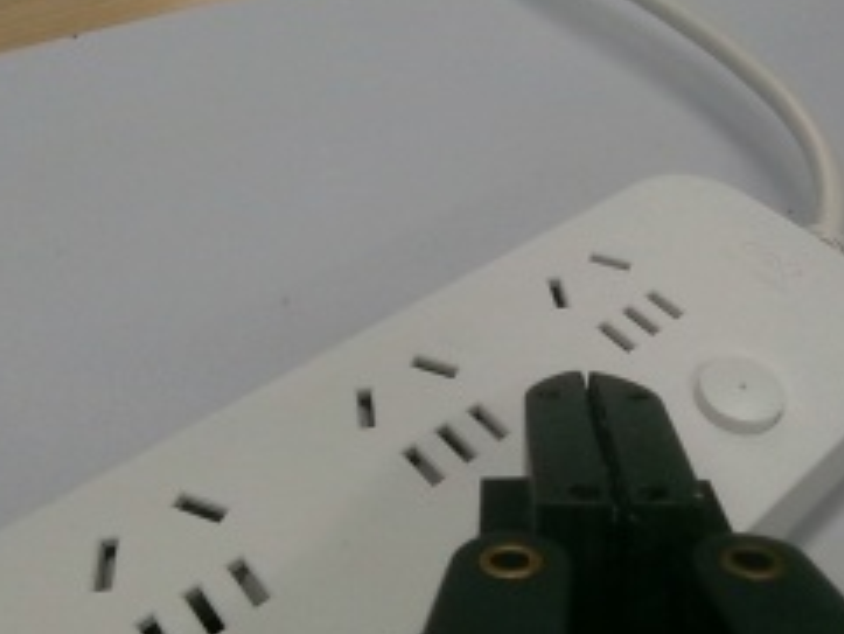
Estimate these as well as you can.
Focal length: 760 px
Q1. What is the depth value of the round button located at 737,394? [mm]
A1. About 123 mm

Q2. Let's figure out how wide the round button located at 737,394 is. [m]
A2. About 0.014 m

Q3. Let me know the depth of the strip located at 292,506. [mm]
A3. About 107 mm

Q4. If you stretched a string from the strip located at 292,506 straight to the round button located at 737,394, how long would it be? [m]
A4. About 0.071 m

